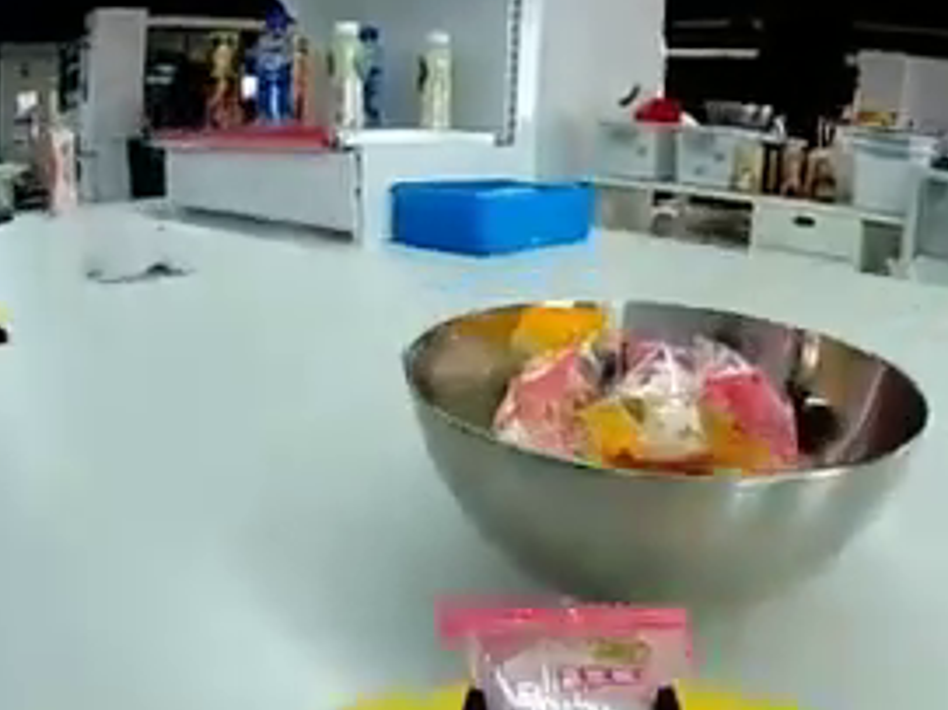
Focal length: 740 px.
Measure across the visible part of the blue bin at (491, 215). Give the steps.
Real size: about 31.8 cm
Edges: (390, 216), (592, 216)
Size in the image = 592 - 390 = 202 px
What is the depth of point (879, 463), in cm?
20.0
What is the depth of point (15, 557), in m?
0.251
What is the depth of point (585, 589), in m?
0.230
